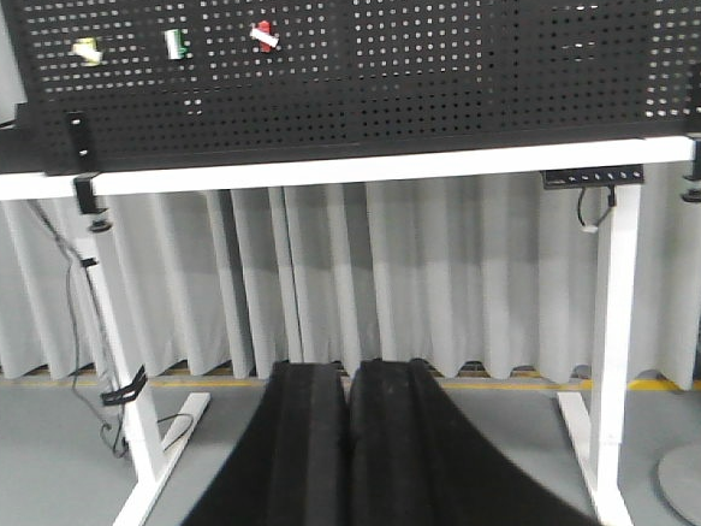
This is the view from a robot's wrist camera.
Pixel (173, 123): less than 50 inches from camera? yes
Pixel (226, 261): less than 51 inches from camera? no
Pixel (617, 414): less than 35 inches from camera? no
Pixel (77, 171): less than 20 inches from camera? no
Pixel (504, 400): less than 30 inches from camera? no
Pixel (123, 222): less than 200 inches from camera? yes
